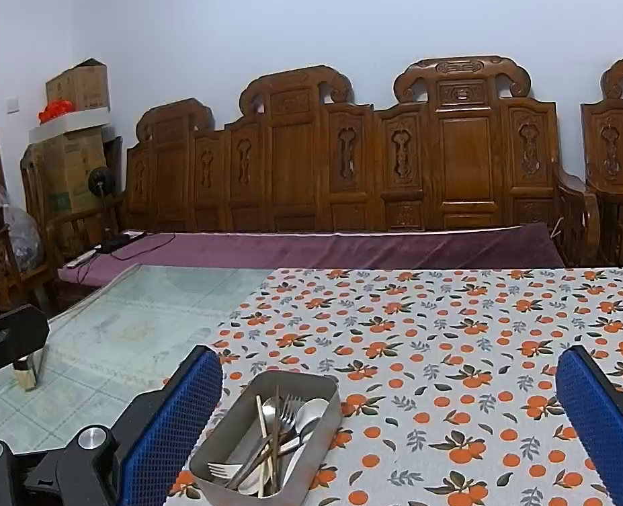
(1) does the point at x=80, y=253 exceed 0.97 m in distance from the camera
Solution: Yep.
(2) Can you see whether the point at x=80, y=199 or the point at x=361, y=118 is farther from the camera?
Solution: point at x=80, y=199
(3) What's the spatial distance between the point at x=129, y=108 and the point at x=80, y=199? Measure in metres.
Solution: 0.58
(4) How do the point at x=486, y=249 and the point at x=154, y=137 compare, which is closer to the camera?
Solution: point at x=486, y=249
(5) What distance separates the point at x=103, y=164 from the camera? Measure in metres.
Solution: 2.09
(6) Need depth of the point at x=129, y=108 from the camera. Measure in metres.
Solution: 2.10
